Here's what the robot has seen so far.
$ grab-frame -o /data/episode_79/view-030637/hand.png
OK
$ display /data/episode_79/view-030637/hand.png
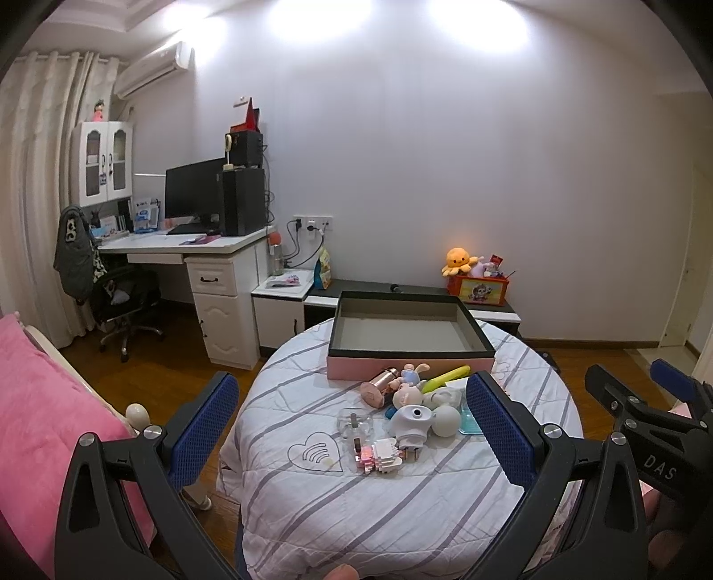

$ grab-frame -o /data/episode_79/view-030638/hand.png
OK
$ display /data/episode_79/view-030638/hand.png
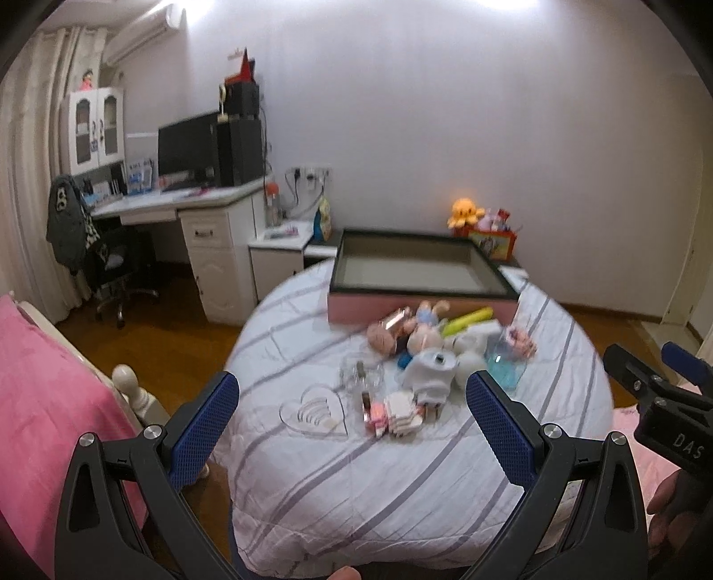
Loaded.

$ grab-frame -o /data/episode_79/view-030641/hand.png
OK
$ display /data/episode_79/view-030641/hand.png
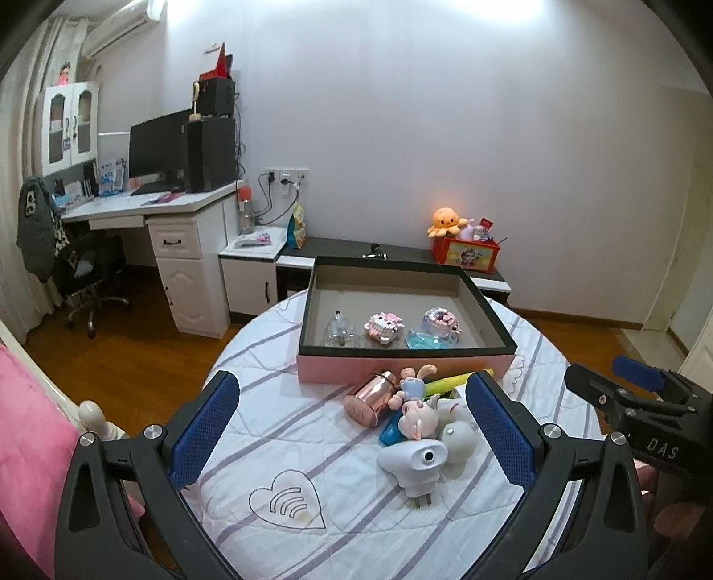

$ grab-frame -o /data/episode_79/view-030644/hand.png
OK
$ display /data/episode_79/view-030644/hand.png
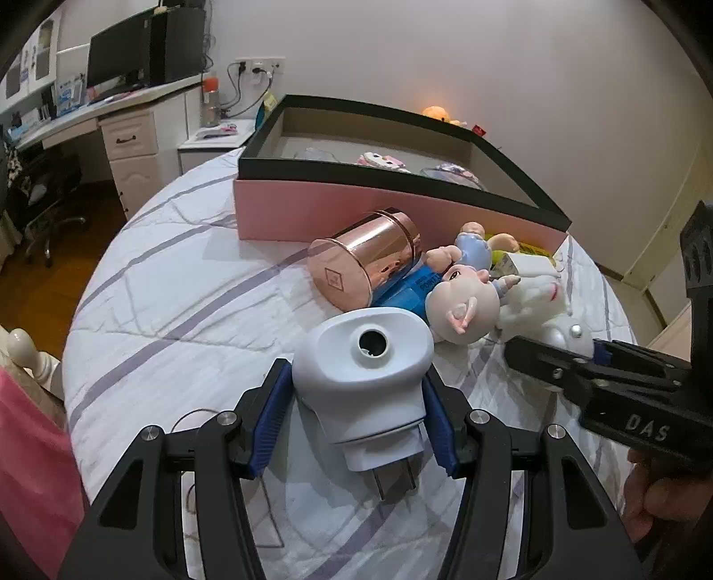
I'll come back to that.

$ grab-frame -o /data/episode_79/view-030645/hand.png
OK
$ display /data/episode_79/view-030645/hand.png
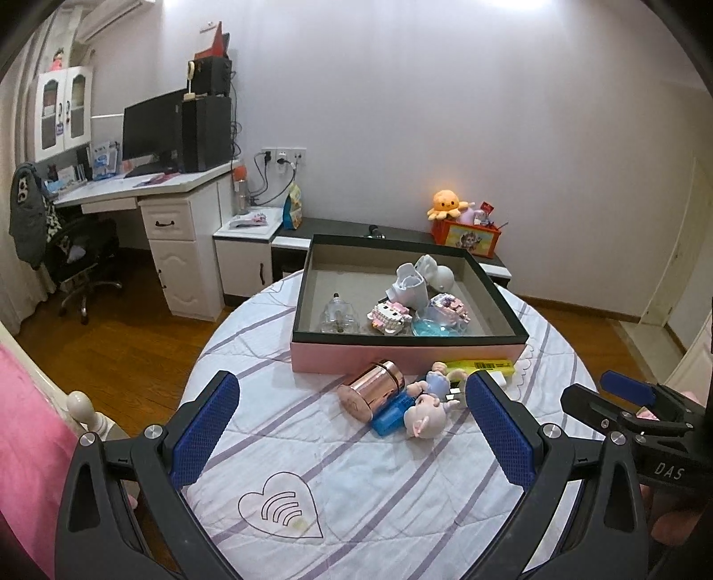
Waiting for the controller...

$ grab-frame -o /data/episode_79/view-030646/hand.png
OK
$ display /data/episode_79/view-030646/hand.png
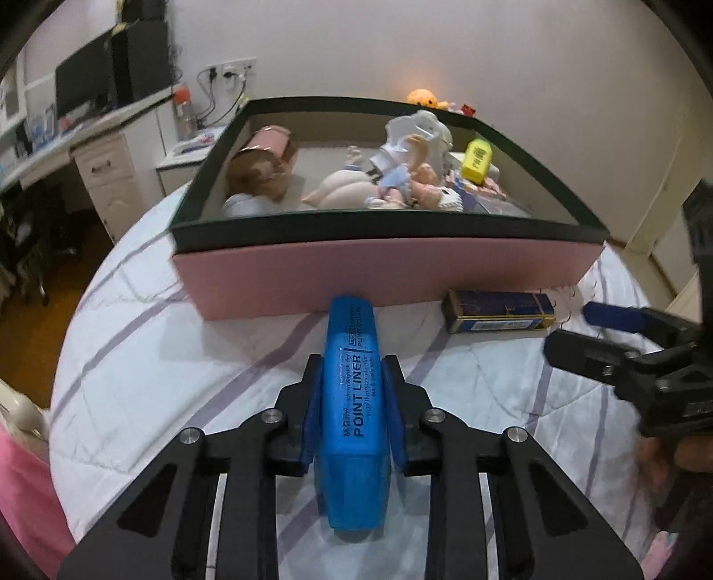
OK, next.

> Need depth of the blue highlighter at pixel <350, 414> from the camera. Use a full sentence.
The blue highlighter at pixel <350, 414> lies at roughly 0.09 m from the camera.
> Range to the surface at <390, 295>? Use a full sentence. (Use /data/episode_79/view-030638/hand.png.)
Along the camera's viewing axis, the surface at <390, 295> is 0.35 m out.
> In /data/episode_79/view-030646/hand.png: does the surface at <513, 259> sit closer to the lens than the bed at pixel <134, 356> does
no
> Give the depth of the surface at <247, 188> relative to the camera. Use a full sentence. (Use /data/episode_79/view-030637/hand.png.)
The surface at <247, 188> appears at a camera distance of 1.32 m.
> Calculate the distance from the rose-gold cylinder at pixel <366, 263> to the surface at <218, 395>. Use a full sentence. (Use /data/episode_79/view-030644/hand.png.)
The 3D distance between the rose-gold cylinder at pixel <366, 263> and the surface at <218, 395> comes to 0.09 m.
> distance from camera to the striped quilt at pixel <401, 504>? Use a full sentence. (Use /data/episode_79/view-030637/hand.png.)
Relative to the camera, the striped quilt at pixel <401, 504> sits at a depth of 0.23 m.
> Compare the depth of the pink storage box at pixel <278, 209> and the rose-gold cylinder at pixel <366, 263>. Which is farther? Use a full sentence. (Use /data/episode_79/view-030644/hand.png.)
Of the pink storage box at pixel <278, 209> and the rose-gold cylinder at pixel <366, 263>, the one sitting further away is the pink storage box.
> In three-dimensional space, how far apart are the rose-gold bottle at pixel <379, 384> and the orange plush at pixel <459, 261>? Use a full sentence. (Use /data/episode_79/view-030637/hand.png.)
Between the rose-gold bottle at pixel <379, 384> and the orange plush at pixel <459, 261>, the distance is 1.20 m.
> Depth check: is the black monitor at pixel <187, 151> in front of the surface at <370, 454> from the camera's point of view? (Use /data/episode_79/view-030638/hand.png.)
no
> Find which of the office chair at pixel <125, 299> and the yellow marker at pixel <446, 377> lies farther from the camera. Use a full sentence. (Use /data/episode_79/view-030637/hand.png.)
Of the office chair at pixel <125, 299> and the yellow marker at pixel <446, 377>, the one sitting further away is the office chair.
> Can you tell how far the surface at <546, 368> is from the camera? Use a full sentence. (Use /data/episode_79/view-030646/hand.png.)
Relative to the camera, the surface at <546, 368> sits at a depth of 0.13 m.
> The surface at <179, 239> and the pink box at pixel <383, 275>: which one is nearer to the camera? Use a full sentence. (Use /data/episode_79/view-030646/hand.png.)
Between the surface at <179, 239> and the pink box at pixel <383, 275>, the one more in the foreground is the surface at <179, 239>.
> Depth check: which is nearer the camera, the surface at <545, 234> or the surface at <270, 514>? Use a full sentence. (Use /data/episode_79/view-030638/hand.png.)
From the camera's viewpoint, the closer of the surface at <545, 234> and the surface at <270, 514> is the surface at <270, 514>.
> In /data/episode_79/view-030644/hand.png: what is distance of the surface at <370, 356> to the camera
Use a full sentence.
The distance from the camera to the surface at <370, 356> is 0.08 m.
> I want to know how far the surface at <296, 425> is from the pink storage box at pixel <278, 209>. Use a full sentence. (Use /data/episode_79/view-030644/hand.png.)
A straight line from the surface at <296, 425> to the pink storage box at pixel <278, 209> would be 0.12 m long.
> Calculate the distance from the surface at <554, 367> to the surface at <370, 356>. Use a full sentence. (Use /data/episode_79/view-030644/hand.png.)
The segment joining the surface at <554, 367> and the surface at <370, 356> has a length of 0.09 m.
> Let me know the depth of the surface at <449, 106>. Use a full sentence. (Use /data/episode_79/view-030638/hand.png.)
The surface at <449, 106> has a depth from the camera of 1.16 m.
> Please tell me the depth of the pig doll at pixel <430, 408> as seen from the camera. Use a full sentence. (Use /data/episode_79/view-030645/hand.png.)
The estimated depth of the pig doll at pixel <430, 408> from the camera is 0.21 m.
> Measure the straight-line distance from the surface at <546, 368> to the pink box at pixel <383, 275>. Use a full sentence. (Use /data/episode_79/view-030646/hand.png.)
A straight line from the surface at <546, 368> to the pink box at pixel <383, 275> would be 0.11 m long.
